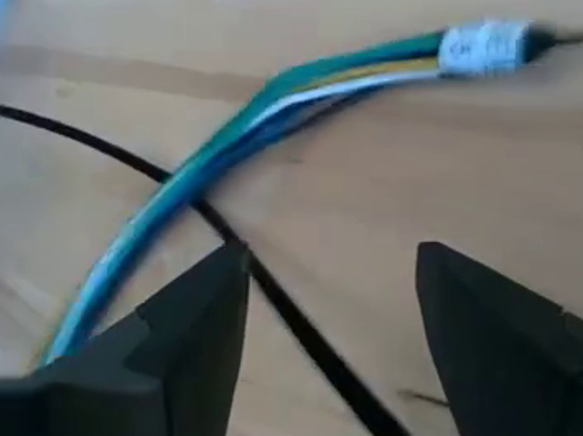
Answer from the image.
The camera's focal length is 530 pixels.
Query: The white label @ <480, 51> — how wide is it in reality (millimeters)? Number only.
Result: 13
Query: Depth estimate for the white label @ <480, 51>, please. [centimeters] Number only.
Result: 12.7
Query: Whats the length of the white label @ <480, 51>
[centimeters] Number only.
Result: 1.9
